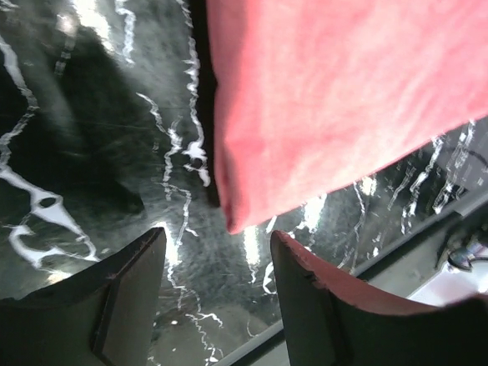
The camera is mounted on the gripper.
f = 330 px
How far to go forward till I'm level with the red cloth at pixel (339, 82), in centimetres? 5.1 cm.
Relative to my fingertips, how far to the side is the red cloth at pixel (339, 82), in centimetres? 5.4 cm right.
